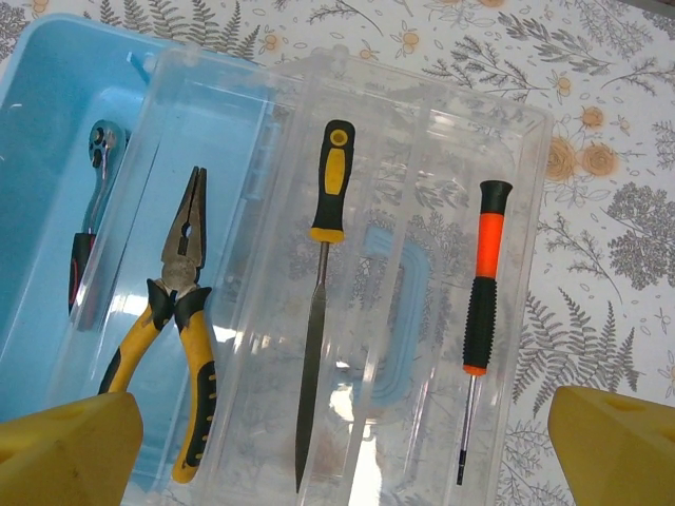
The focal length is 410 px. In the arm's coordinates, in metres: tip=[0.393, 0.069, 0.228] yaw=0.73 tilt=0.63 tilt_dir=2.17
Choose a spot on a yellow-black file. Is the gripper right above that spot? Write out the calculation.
Yellow-black file: at (322, 317)
Where the gripper would land: (322, 370)
Offset right in the image ≈ 0.000 m
Offset up in the image ≈ 0.024 m
Image right, in the arm's axes = (cos(yaw), sin(yaw)) = (cos(0.73), sin(0.73)) = (0.745, 0.667)
Image up, in the arm's axes = (-sin(yaw), cos(yaw)) = (-0.667, 0.745)
Move = offset right * image right + offset up * image up = 0.000 * (0.745, 0.667) + 0.024 * (-0.667, 0.745) = (-0.016, 0.018) m
Target = tip + move = (0.393, 0.069) + (-0.016, 0.018) = (0.377, 0.087) m
Length of the move = sqrt((-0.016)^2 + 0.018^2) = 0.024 m
Lined up (within 0.02 m)? 0.024 >= 0.02, so no
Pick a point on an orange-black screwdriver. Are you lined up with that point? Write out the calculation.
Orange-black screwdriver: at (481, 307)
Where the gripper would land: (322, 370)
Offset right in the image ≈ 0.076 m
Offset up in the image ≈ 0.028 m
Image right, in the arm's axes = (cos(yaw), sin(yaw)) = (cos(0.73), sin(0.73)) = (0.745, 0.667)
Image up, in the arm's axes = (-sin(yaw), cos(yaw)) = (-0.667, 0.745)
Move = offset right * image right + offset up * image up = 0.076 * (0.745, 0.667) + 0.028 * (-0.667, 0.745) = (0.038, 0.072) m
Target = tip + move = (0.393, 0.069) + (0.038, 0.072) = (0.431, 0.141) m
Length of the move = sqrt(0.038^2 + 0.072^2) = 0.081 m
Lined up (within 0.02 m)? 0.081 >= 0.02, so no
